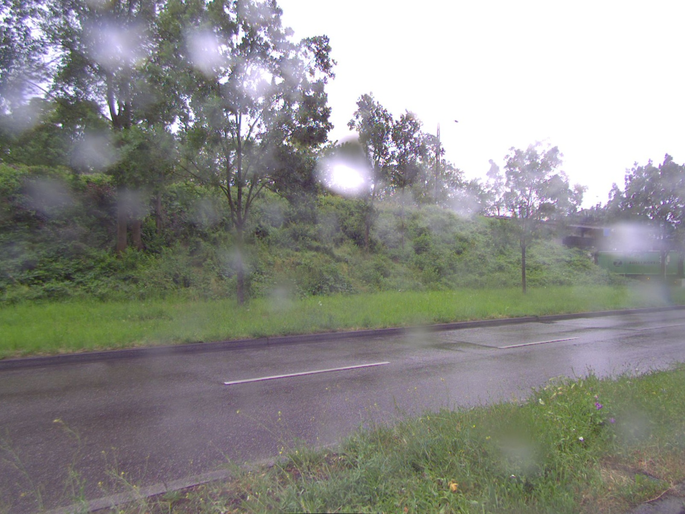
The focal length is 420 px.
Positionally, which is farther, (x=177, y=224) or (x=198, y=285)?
(x=177, y=224)

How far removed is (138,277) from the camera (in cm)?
1520

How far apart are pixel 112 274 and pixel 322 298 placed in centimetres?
781

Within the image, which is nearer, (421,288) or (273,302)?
(273,302)

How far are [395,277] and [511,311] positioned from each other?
293 inches

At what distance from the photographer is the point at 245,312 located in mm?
12660

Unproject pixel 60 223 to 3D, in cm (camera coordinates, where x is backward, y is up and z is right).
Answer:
(-1703, 130, -1160)

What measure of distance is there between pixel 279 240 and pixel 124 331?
42.2 ft

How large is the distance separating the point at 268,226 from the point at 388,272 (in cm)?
657

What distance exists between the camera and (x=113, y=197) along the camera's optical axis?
53.8 ft

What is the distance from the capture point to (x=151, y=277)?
1496 cm

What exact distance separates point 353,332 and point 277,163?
480 cm

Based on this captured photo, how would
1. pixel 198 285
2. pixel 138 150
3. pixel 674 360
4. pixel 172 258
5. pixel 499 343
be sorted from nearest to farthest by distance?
pixel 674 360 < pixel 499 343 < pixel 138 150 < pixel 198 285 < pixel 172 258

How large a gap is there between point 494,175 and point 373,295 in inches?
376

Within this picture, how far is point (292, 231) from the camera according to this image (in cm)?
2196

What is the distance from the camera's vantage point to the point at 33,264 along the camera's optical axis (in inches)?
576

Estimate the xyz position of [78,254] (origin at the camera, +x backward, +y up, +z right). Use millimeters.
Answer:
(-15588, 95, -9937)

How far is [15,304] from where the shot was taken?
11.5m

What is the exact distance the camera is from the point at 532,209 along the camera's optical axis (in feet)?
70.2

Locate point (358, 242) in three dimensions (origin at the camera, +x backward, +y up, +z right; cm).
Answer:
(-2443, 82, 94)

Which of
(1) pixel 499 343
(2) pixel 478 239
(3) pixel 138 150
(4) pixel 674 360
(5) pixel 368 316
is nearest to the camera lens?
(4) pixel 674 360

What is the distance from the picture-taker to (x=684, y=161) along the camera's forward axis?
28.9 metres

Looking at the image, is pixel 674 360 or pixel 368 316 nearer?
pixel 674 360
